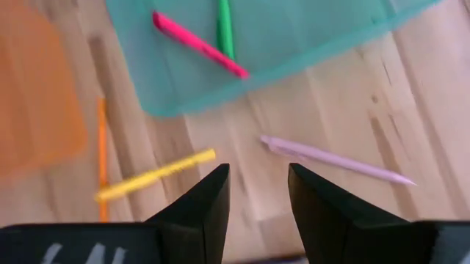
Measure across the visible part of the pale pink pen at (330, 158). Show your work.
True size ≈ 14.6 cm
Edges: (261, 140), (409, 179)
Size in pixels = sqrt((409 - 261)^2 + (179 - 140)^2) = 153 px
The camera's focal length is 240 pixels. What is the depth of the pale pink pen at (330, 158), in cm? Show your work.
Depth = focal length * true size / size in pixels = 240 * 14.6 / 153 = 22.9 cm
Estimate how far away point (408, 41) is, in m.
0.230
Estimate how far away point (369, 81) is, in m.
0.234
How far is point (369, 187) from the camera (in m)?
0.230
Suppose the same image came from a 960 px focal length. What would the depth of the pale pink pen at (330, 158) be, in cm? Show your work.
Depth = focal length * true size / size in pixels = 960 * 14.6 / 153 = 91.6 cm
